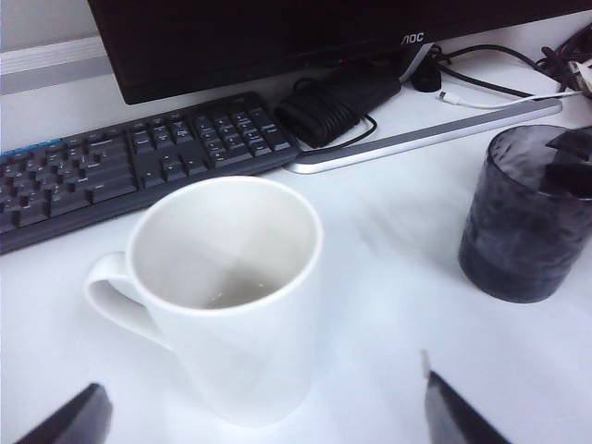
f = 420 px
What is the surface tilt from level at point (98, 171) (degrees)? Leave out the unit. 2
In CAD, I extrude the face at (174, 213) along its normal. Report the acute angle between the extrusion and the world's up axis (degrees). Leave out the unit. 82
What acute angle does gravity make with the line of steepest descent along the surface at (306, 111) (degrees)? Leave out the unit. 74
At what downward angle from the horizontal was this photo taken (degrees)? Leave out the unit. 44
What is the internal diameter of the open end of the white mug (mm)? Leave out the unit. 78
